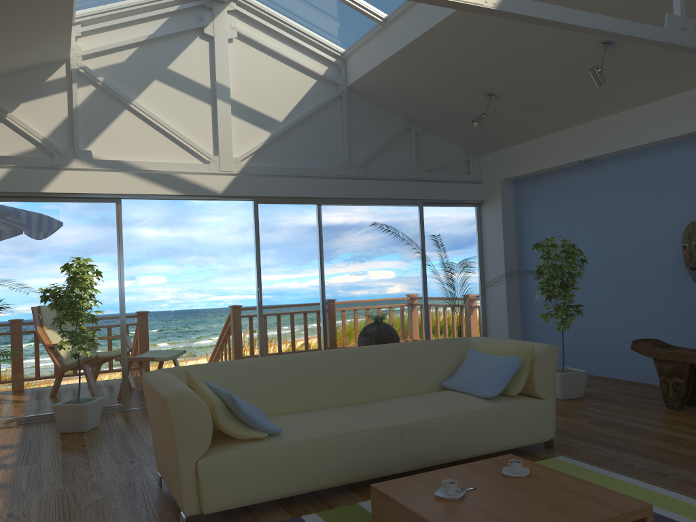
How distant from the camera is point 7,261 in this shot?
5.25 metres

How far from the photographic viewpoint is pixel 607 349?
239 inches

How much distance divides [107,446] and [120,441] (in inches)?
5.1

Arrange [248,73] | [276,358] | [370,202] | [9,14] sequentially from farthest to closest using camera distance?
[370,202], [248,73], [9,14], [276,358]

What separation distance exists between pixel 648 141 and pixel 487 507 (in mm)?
4222

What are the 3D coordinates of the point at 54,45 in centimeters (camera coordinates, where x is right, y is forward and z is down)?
(-248, 510, -182)

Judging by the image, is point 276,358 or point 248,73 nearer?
point 276,358

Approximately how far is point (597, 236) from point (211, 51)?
4347 mm

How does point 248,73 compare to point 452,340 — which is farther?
point 248,73

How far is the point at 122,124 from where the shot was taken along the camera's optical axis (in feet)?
18.7

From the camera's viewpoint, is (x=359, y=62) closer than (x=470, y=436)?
No

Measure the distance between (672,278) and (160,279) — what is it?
9.49 m

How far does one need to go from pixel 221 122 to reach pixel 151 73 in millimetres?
793

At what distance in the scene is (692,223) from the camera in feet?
17.0

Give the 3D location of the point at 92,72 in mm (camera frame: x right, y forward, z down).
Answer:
(-2355, 5546, -1735)

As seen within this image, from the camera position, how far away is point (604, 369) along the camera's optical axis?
612 cm

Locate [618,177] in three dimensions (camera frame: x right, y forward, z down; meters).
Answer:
(2.65, 5.90, -0.82)

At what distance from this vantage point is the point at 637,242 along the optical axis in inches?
226

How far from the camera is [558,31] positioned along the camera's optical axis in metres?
4.77

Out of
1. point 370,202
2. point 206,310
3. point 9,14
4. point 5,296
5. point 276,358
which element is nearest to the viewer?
point 276,358

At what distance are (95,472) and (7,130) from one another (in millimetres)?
3226

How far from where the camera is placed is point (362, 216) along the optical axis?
22.1ft

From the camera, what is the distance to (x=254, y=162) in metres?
6.25
